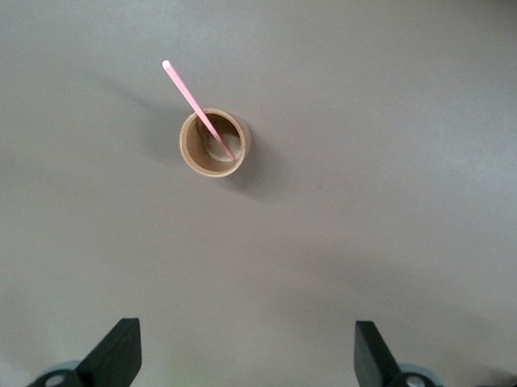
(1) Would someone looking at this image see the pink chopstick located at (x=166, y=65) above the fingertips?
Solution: Yes.
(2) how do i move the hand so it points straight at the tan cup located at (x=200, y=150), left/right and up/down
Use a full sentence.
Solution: Pointing the fingers straight at the tan cup located at (x=200, y=150) calls for a shift of 0.091 m left and 0.084 m up.
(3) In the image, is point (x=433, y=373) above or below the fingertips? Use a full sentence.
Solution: Point (x=433, y=373) appears below the fingertips in the image.
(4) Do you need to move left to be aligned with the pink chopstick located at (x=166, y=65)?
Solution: yes
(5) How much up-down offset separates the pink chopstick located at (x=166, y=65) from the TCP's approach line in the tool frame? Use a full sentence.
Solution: On the wrist cam picture, the pink chopstick located at (x=166, y=65) is away from where the fingers aim, vertically, by 0.162 m up.
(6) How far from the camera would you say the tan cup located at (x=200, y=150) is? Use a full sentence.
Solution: From the look of it, the tan cup located at (x=200, y=150) is 0.514 m from the camera.
